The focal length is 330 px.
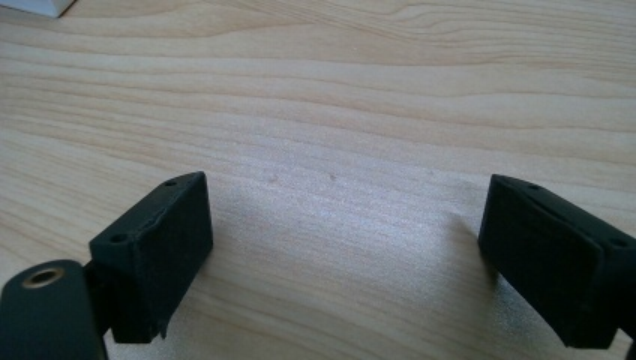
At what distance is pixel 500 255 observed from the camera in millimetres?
81

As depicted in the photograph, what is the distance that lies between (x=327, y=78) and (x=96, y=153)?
8.9 cm

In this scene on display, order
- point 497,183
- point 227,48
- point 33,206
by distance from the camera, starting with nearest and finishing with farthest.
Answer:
point 497,183 < point 33,206 < point 227,48

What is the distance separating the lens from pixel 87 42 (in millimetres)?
140

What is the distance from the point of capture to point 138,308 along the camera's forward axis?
0.201ft

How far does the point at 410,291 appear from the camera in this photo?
9.4 cm

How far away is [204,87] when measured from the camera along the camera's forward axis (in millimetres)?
128

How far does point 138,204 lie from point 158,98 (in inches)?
2.78

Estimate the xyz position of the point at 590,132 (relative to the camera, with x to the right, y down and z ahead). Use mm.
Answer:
(100, -17, 119)

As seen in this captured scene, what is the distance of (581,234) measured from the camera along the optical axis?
0.060 meters

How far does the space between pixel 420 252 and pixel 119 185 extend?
0.101 m

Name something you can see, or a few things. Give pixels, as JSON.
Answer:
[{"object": "white box", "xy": [38, 5]}]

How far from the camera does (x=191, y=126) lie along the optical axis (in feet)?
0.393

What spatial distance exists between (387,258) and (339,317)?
0.022 metres

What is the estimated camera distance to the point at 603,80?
0.427 ft

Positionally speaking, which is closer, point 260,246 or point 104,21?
point 260,246

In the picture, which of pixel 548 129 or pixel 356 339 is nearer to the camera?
pixel 356 339

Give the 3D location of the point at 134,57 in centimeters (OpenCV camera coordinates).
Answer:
(-7.7, -5.1, 13.6)
